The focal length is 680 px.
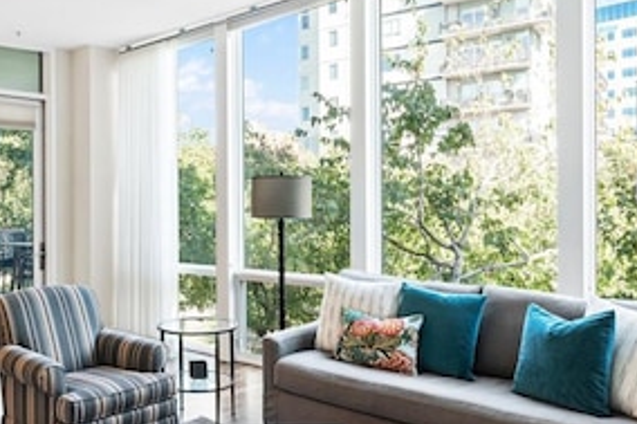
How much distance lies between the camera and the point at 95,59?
6098mm

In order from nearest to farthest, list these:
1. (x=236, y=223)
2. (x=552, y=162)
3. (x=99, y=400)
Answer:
(x=99, y=400)
(x=552, y=162)
(x=236, y=223)

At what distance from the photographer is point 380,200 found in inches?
183

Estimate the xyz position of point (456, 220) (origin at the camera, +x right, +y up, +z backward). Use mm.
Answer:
(802, -50, -4407)

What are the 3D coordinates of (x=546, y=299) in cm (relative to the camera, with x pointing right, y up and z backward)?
(105, -41, -355)

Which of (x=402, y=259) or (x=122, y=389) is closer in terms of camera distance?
(x=122, y=389)

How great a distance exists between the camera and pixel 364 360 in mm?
3543

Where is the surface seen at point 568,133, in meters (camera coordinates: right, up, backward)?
(1.27, 0.42, -3.89)

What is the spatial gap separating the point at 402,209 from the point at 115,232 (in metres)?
2.89

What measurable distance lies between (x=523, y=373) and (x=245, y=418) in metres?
1.66

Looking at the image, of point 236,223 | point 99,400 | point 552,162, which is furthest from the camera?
point 236,223

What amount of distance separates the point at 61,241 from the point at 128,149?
111 centimetres

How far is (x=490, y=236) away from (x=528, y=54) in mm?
1065

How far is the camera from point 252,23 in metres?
5.26

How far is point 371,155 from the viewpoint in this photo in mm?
4647

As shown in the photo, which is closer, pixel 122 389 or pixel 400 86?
pixel 122 389

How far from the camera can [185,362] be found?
14.8 feet

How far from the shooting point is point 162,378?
3.29 m

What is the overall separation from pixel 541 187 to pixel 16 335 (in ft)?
9.65

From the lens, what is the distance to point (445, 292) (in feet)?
12.4

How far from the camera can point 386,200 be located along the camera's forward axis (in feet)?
15.2

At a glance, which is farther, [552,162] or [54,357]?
[552,162]

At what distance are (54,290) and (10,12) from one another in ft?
8.52
